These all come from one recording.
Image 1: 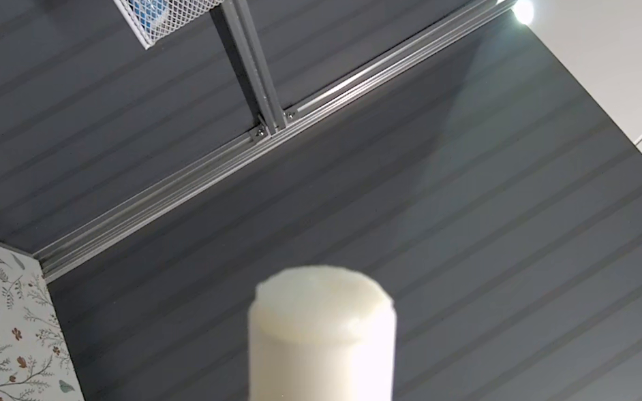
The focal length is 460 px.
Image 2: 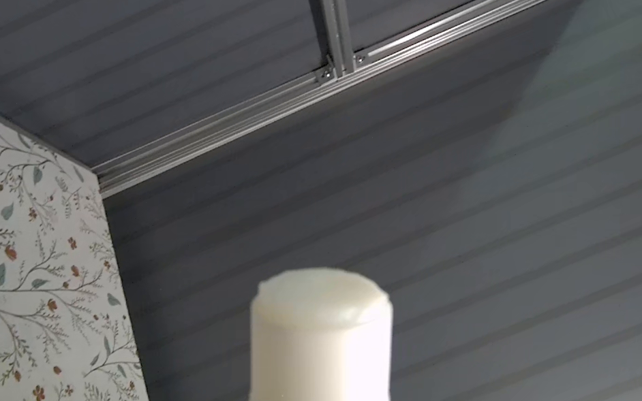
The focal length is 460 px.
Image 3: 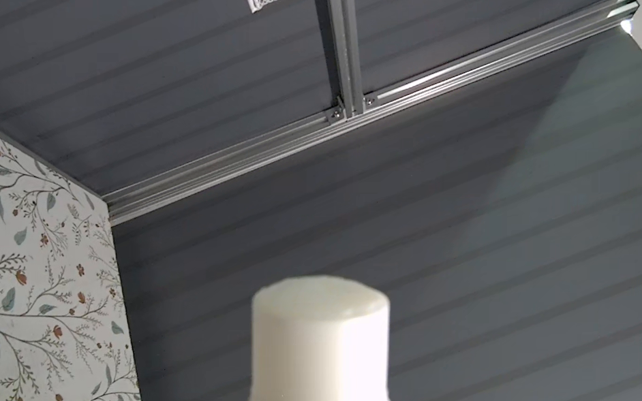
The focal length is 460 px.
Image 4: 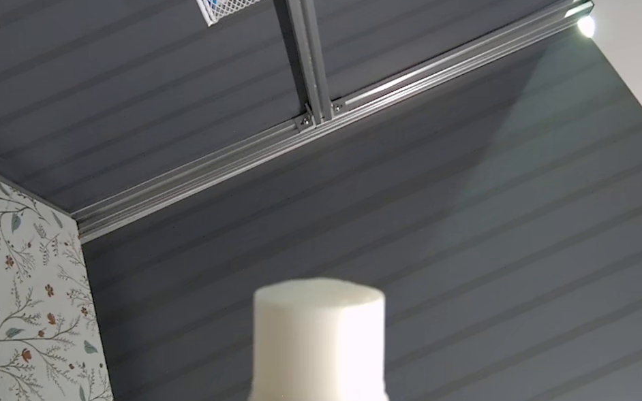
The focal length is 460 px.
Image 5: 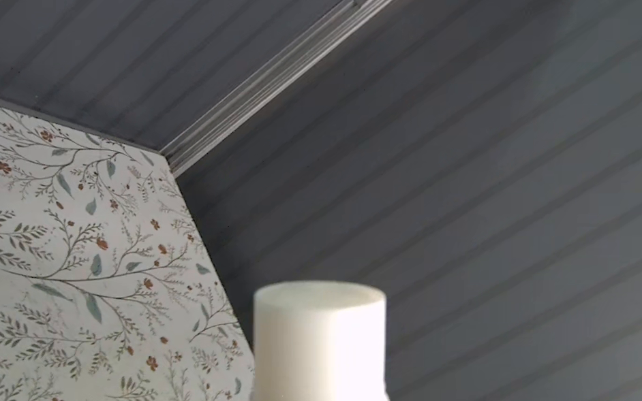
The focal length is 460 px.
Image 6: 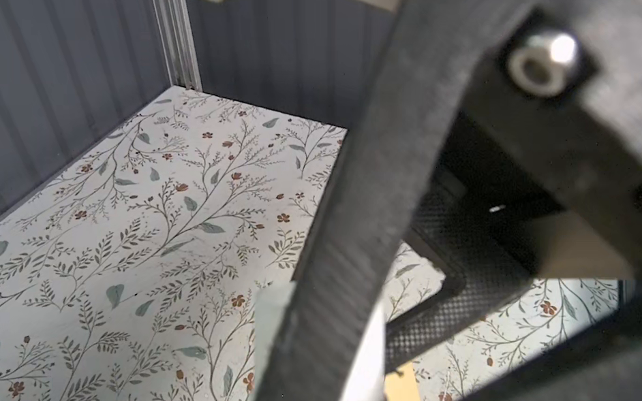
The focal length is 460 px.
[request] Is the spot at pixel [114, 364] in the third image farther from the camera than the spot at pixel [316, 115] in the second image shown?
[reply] nope
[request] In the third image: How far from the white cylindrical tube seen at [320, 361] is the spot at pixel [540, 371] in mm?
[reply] ~672 mm
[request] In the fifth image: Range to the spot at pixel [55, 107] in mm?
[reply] ~629 mm
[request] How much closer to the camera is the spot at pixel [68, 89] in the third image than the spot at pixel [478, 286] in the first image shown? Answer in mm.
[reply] 111 mm
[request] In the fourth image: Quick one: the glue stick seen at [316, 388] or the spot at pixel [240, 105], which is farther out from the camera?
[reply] the spot at pixel [240, 105]
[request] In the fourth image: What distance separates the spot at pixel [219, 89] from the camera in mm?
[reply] ~669 mm
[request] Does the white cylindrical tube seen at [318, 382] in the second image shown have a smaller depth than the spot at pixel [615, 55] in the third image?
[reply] yep
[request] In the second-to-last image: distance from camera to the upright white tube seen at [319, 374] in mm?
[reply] ~72 mm
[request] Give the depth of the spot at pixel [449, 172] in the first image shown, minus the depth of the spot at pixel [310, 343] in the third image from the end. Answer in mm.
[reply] 695 mm
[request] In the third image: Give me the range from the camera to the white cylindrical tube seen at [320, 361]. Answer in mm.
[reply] ~68 mm
